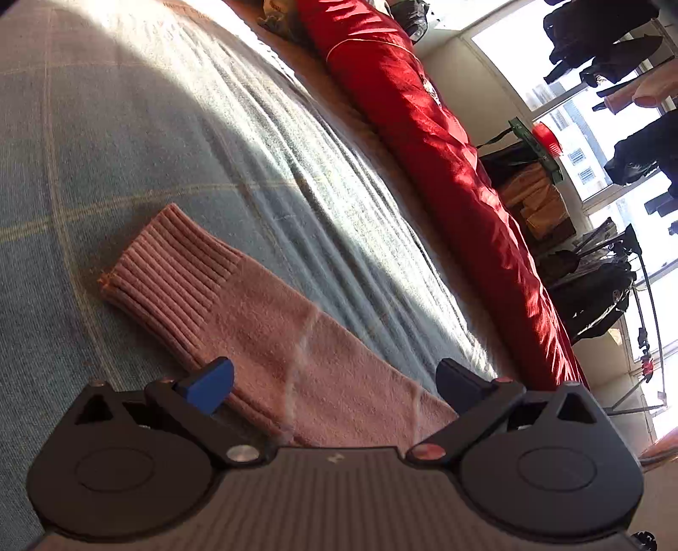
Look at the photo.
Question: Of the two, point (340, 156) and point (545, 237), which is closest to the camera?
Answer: point (340, 156)

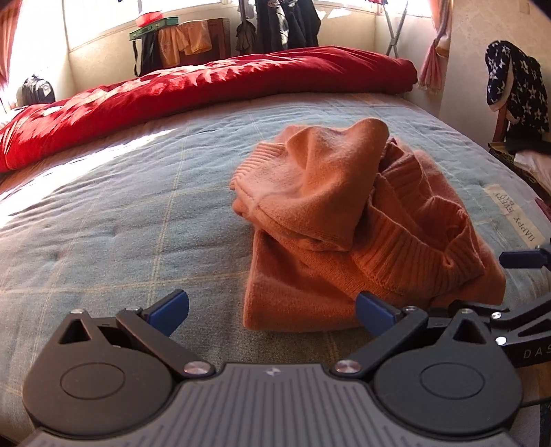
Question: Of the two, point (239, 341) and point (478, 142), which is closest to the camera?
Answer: point (239, 341)

